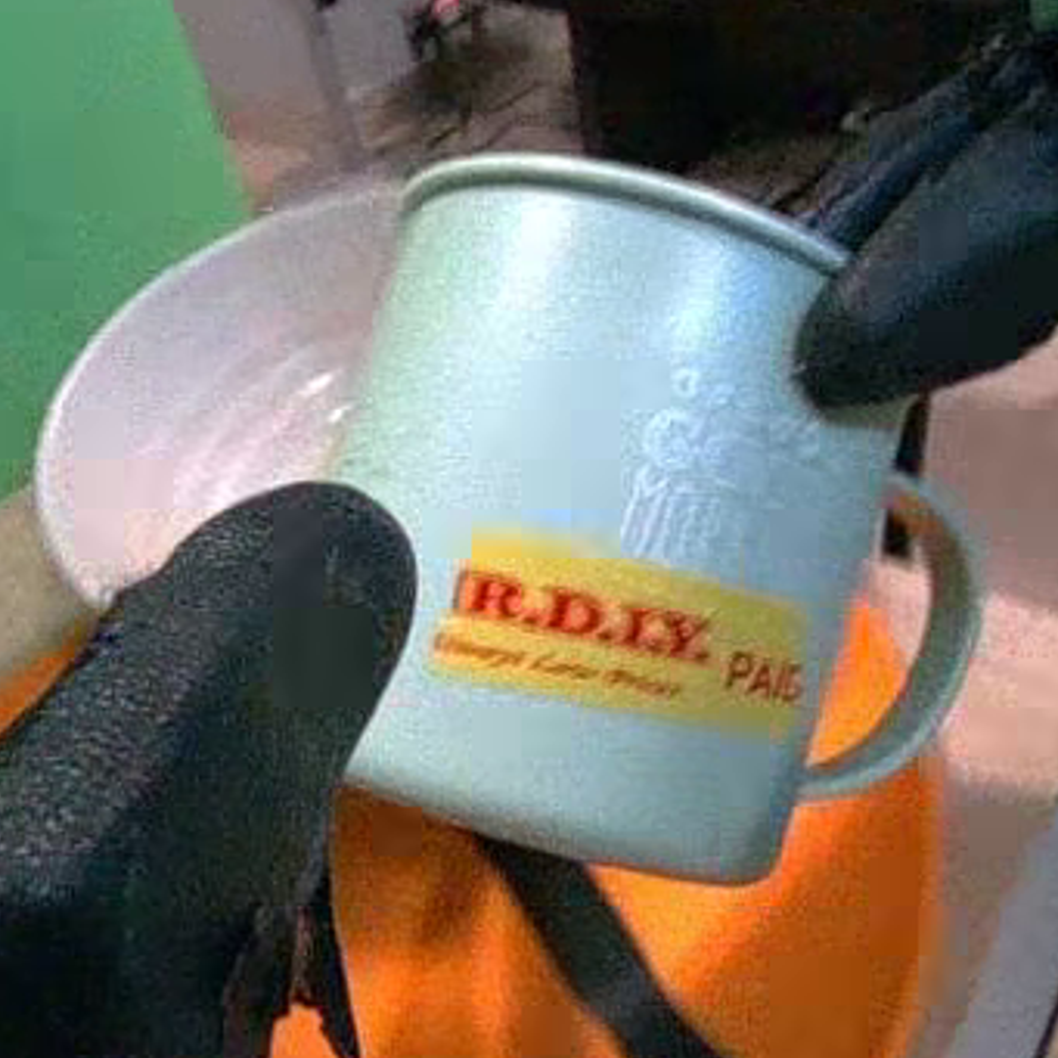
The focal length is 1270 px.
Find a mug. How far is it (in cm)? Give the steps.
Pixel: (640, 519)
Opposite edges: (572, 854), (748, 205)
Size in the image = √((748 - 572)² + (854 - 205)²) = 672 px
Physical size ≈ 8.5 cm
Depth = focal length × physical size / size in the image = 1270 × 8.5 / 672 = 16.1 cm
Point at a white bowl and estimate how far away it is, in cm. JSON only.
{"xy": [206, 398], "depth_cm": 34.1}
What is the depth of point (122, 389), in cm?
32.8
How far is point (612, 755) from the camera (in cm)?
15.9
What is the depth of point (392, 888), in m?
0.271
